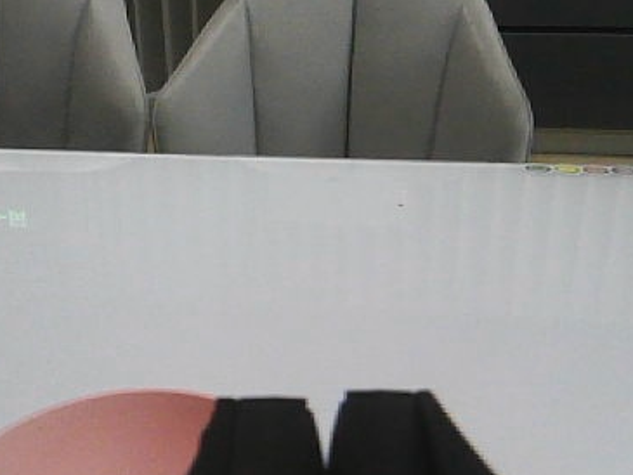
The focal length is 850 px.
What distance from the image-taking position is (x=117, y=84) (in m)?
1.09

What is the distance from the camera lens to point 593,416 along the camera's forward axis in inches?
18.66

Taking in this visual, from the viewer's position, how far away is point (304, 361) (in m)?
0.52

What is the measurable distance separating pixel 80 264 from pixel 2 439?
1.013ft

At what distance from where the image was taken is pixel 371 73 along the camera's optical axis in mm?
1146

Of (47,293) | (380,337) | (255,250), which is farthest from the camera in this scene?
(255,250)

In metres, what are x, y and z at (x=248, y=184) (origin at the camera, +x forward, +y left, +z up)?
(0.820, 0.065, 0.051)

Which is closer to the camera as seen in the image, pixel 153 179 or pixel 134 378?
pixel 134 378

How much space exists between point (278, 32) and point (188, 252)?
0.56 meters

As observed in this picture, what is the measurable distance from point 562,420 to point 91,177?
0.53 m

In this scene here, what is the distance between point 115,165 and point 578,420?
0.56m

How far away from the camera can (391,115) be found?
3.731 feet

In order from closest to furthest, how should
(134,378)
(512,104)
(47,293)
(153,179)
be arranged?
(134,378) → (47,293) → (153,179) → (512,104)

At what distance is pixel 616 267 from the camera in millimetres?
658

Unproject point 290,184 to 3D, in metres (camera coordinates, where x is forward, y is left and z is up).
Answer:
(0.821, 0.025, 0.051)

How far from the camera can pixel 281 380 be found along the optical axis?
49.8 cm

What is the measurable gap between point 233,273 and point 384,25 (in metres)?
0.61

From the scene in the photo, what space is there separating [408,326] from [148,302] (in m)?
0.18

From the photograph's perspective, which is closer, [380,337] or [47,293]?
[380,337]

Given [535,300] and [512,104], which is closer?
[535,300]

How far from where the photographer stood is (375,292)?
0.61 meters

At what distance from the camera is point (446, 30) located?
110.0 cm

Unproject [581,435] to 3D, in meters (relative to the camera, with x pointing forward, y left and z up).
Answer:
(0.456, -0.140, -0.105)
